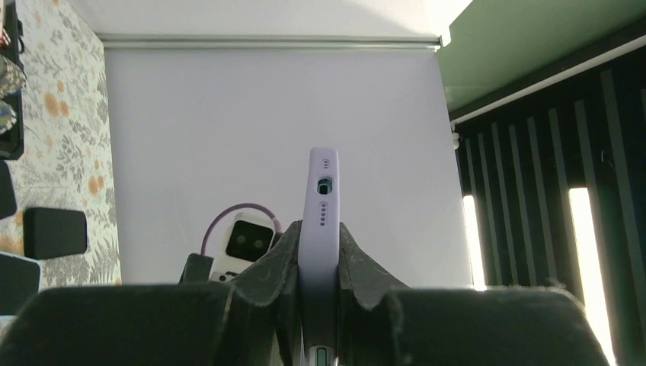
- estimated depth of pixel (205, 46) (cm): 86
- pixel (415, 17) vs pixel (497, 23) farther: pixel (497, 23)
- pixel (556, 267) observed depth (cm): 197
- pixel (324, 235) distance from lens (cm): 10
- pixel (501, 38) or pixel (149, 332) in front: pixel (149, 332)
